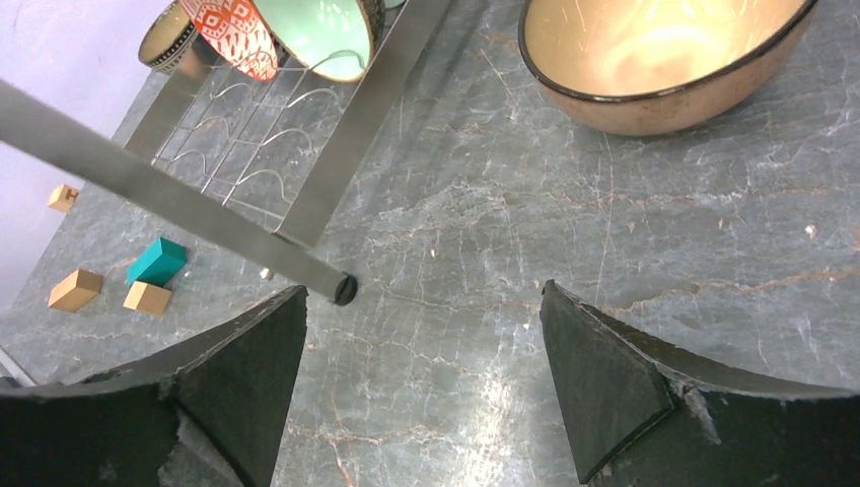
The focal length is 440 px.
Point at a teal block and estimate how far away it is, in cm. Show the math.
Pixel: (159, 263)
Edge pixels: (142, 253), (168, 279)
Apparent span = √((168 − 142)² + (279 − 253)²) = 37 px
Real span ≈ 3.3 cm
Distance from the camera = focal length × real span / apparent span = 440 × 3.3 / 37 = 39.2 cm
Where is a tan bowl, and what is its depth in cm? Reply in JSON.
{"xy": [646, 65], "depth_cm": 25.2}
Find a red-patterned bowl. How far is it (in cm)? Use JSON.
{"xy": [225, 19], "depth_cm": 40.7}
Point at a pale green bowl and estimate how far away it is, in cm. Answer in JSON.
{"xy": [327, 30], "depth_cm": 34.3}
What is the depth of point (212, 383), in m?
0.083
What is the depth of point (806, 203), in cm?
19.6
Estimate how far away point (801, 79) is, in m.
0.217
